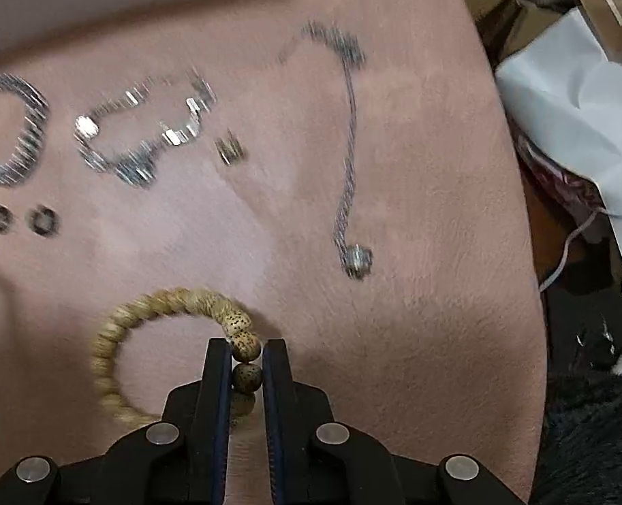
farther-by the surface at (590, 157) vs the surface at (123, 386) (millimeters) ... 309
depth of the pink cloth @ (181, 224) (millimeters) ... 170
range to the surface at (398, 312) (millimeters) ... 171
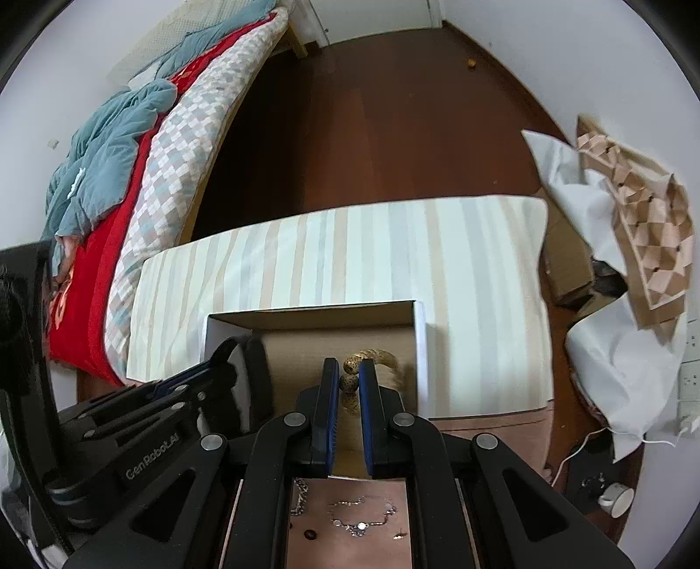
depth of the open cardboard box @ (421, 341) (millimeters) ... 161
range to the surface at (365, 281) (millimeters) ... 260
